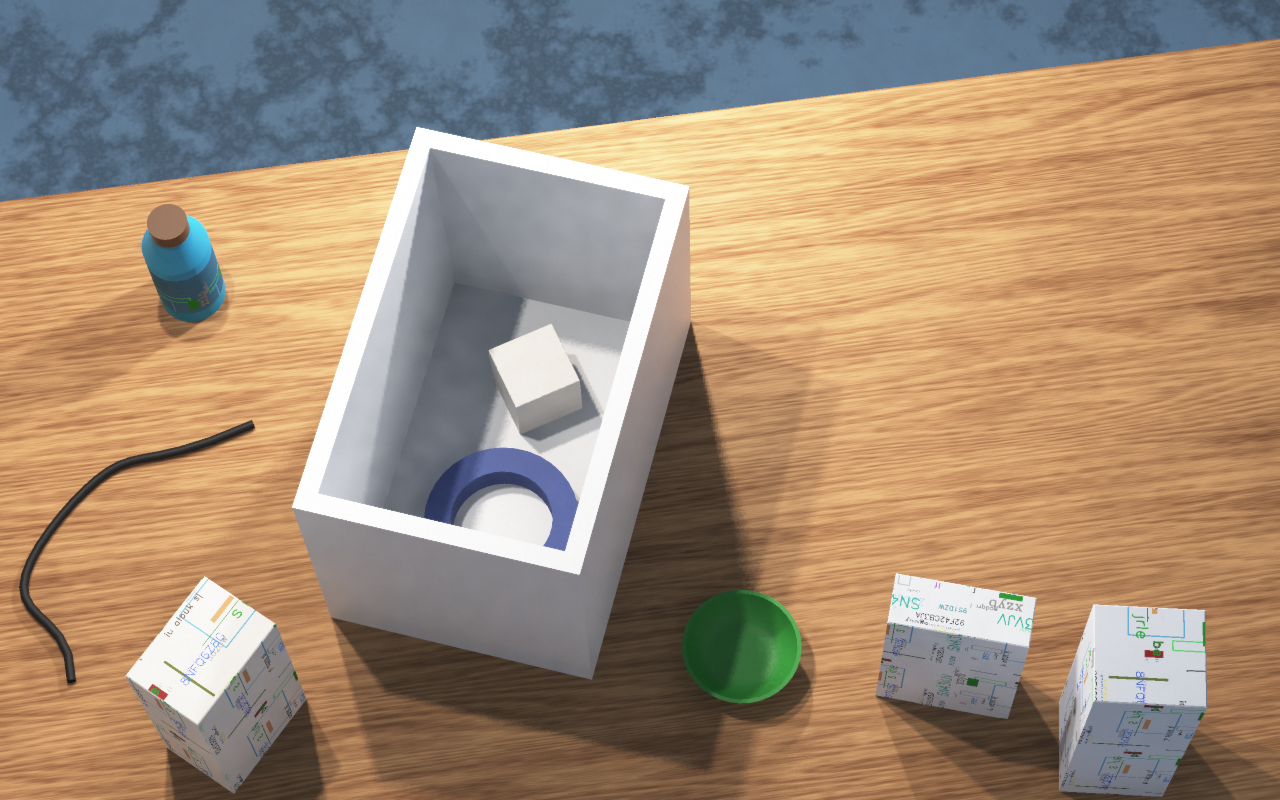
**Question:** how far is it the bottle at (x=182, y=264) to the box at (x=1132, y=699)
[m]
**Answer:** 0.78 m

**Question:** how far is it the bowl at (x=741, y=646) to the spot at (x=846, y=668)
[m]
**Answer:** 0.08 m

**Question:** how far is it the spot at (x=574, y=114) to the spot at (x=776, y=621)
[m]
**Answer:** 1.20 m

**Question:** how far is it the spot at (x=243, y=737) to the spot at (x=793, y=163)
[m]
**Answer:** 0.64 m

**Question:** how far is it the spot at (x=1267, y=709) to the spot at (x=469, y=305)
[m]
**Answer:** 0.67 m

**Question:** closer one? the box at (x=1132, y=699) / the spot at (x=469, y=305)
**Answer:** the box at (x=1132, y=699)

